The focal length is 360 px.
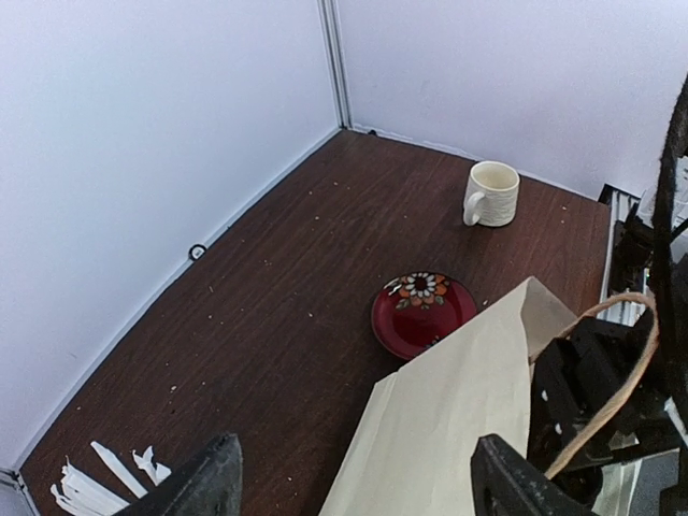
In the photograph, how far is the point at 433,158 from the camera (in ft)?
2.624

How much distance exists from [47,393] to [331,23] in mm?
1023

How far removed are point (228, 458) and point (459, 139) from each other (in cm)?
89.1

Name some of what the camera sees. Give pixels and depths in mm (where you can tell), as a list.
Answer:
- bag (452, 409)
- cream ribbed mug (491, 194): 582 mm
- red flowered plate (424, 311): 536 mm

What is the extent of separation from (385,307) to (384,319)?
21 millimetres

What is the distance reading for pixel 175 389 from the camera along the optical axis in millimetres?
500

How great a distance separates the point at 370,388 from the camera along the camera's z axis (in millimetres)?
473

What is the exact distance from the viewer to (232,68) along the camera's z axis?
2.023 ft

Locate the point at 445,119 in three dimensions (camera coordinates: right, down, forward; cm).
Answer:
(22.7, -36.7, 82.3)

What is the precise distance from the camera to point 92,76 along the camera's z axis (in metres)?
0.400

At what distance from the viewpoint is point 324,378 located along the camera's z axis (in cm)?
49.2

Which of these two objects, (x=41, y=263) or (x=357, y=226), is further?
(x=357, y=226)

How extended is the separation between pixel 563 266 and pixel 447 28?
543 mm

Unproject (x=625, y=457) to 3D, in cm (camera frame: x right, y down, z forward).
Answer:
(17.2, 11.9, 16.3)

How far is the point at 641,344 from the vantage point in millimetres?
135

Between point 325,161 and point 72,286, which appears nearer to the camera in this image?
point 72,286

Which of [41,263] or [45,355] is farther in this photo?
[45,355]

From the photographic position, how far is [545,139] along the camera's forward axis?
70.3 cm
